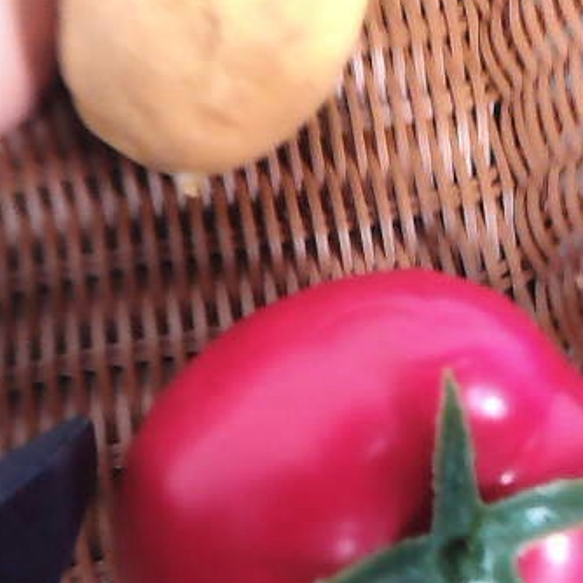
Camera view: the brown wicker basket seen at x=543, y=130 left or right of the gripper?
right

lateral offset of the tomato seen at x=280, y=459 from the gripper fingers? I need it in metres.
0.017 m left

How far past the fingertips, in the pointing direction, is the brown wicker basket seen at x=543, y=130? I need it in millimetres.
81 mm

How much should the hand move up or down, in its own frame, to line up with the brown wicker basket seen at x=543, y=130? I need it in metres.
0.030 m up

